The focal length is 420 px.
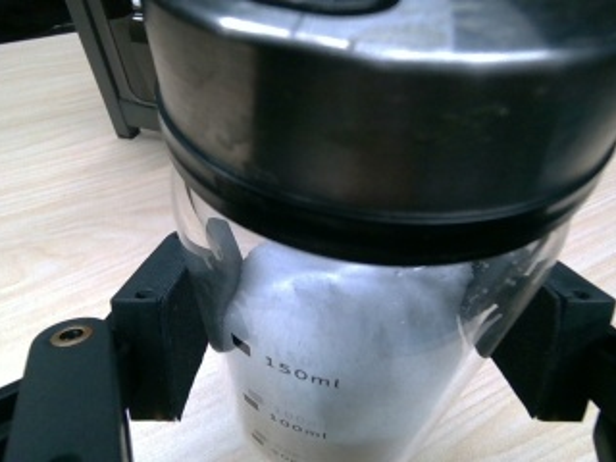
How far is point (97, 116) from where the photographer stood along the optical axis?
0.31 m

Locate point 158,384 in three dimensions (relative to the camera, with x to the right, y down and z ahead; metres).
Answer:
(-0.027, 0.028, 0.075)

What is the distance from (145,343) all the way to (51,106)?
324mm

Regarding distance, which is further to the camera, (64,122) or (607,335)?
(64,122)

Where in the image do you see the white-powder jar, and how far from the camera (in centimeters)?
[330,318], 5.9 centimeters

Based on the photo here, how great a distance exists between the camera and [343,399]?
6.9 centimetres

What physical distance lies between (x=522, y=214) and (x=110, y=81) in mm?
268

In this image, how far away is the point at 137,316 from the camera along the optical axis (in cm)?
7.2

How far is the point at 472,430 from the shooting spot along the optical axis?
0.507 ft

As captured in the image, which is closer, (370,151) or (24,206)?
(370,151)

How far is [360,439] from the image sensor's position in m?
0.08

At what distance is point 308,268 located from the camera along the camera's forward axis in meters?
0.06

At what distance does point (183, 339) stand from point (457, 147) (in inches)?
2.48

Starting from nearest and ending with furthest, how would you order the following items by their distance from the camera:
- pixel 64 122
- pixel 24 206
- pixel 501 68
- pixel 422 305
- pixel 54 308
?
1. pixel 501 68
2. pixel 422 305
3. pixel 54 308
4. pixel 24 206
5. pixel 64 122

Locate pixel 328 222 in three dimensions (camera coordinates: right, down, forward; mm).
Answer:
(2, -1, 48)

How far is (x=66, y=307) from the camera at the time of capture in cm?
19.1

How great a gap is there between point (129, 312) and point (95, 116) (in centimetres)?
29.0

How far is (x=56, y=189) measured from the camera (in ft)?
0.82
